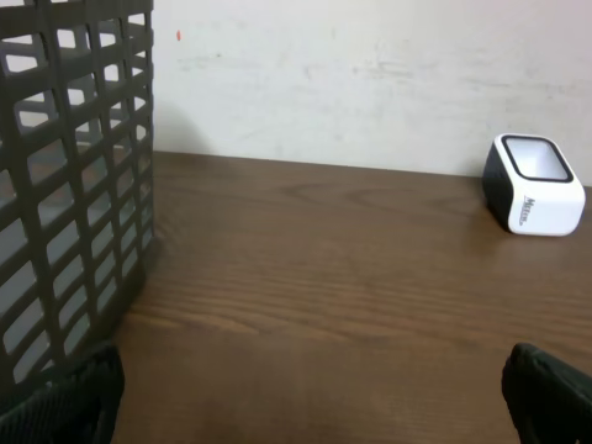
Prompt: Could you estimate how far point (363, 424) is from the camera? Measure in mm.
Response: 261

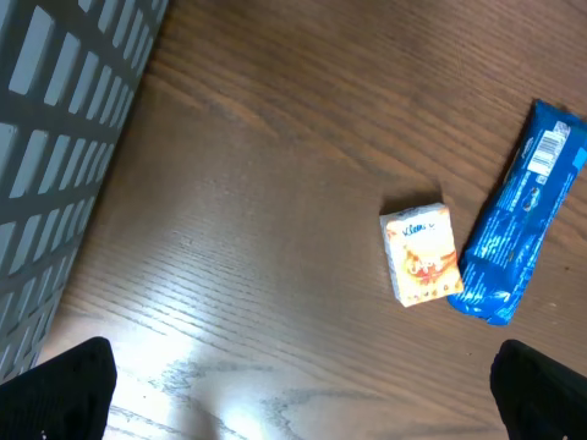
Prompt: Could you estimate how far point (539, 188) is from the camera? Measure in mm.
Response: 318

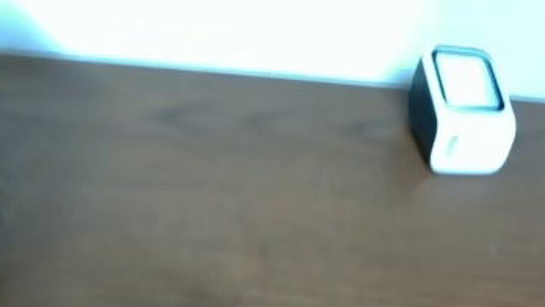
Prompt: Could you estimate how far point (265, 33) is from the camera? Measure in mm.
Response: 591

